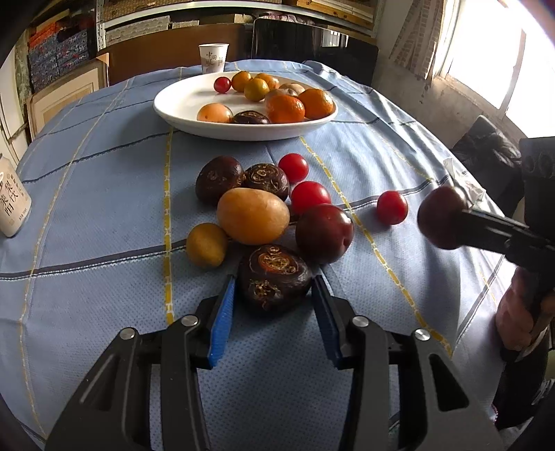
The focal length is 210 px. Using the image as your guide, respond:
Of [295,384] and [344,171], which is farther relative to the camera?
[344,171]

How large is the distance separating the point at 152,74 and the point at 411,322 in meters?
0.726

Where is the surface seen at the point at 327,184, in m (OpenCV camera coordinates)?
(0.052, -0.044, 0.204)

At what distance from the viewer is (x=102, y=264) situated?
0.121 metres

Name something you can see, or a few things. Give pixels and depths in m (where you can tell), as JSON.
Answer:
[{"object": "white plate", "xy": [180, 108], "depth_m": 0.250}, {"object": "dark wrinkled passion fruit", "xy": [274, 278], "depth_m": 0.115}, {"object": "paper cup", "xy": [213, 57], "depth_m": 0.365}, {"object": "white can", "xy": [12, 201]}, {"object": "yellow mango", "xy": [253, 215], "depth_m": 0.121}, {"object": "small yellow fruit", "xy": [206, 245], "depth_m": 0.122}]

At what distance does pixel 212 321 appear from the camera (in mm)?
77

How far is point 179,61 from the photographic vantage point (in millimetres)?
851

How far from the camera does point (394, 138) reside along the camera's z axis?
29.8 cm

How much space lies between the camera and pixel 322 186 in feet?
0.533

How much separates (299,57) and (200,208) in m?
1.375

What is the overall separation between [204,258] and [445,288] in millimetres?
195

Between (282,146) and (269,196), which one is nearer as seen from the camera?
(269,196)

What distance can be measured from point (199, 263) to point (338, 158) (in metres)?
0.195

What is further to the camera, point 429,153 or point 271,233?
point 429,153

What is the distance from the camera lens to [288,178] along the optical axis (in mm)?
184

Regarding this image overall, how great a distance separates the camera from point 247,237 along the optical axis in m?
0.124

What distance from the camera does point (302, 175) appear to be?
0.185m

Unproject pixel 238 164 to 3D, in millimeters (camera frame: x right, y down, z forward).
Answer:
(-28, -49, 159)
